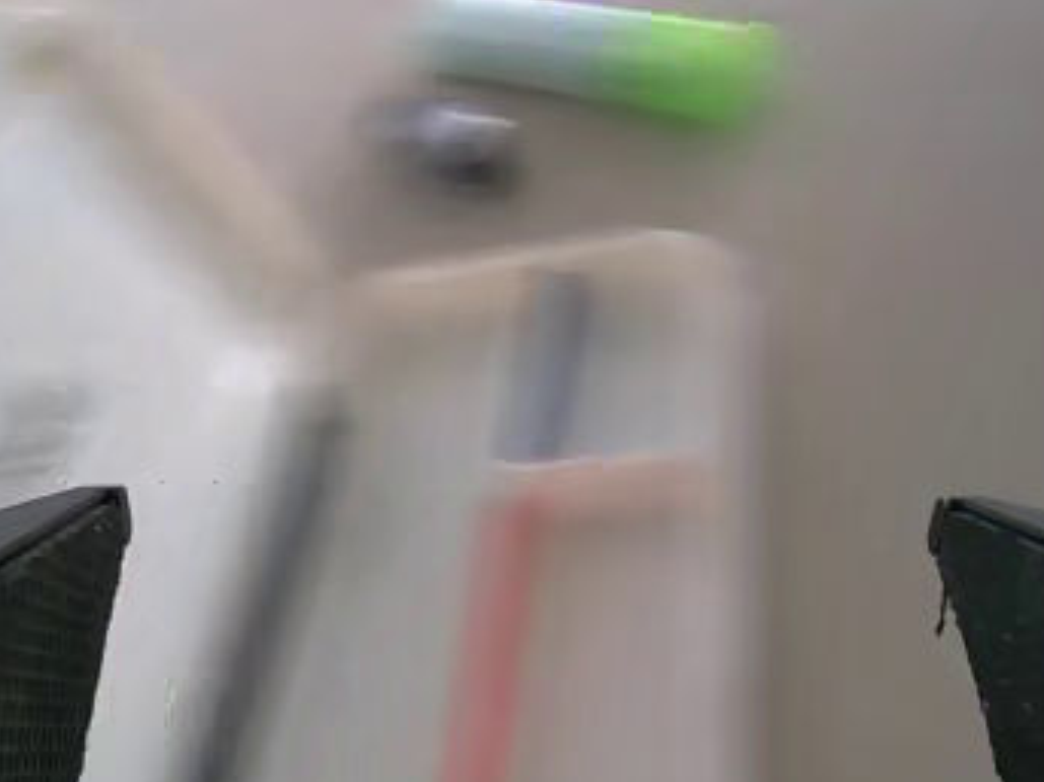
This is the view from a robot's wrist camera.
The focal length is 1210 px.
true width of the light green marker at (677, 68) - 1.0 inches
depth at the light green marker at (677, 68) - 12.2 inches
